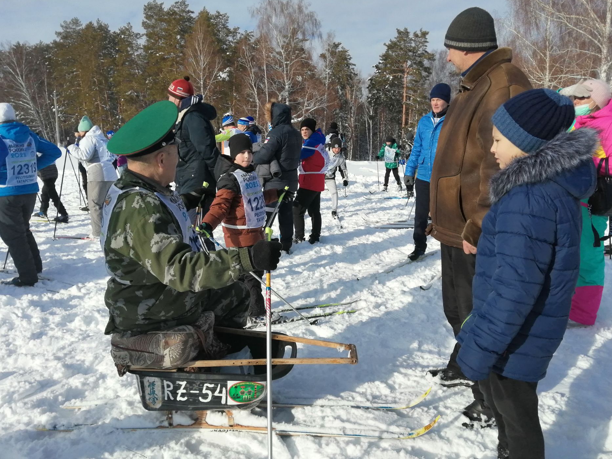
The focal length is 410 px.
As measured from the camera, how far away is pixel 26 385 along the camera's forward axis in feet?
9.44

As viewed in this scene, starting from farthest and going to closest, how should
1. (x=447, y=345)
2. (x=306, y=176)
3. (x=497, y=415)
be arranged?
(x=306, y=176) → (x=447, y=345) → (x=497, y=415)

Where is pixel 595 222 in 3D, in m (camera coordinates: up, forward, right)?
(0.06, 3.64, 2.58)

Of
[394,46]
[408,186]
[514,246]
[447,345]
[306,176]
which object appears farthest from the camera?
[394,46]

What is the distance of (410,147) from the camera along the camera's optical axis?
15789 millimetres

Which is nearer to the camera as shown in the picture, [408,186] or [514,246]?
[514,246]

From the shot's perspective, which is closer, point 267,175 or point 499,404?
point 499,404

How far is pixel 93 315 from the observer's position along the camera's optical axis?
4.12m

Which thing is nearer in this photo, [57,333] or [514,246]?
[514,246]

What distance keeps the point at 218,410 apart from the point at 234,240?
6.95ft

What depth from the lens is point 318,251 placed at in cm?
650

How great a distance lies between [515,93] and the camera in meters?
2.04

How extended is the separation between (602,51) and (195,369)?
19.8m

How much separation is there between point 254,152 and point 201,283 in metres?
4.38

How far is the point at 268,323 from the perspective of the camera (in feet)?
6.89

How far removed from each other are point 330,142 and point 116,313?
33.0 ft

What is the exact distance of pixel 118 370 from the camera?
2.39 meters

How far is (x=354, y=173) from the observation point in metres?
17.2

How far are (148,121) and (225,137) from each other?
581 cm

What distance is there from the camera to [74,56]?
38900 millimetres

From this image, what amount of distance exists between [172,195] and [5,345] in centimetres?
247

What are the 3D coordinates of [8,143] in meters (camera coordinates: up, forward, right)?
(1.00, 4.76, -3.49)

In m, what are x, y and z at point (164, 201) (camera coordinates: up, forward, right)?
(0.15, 2.17, -0.75)
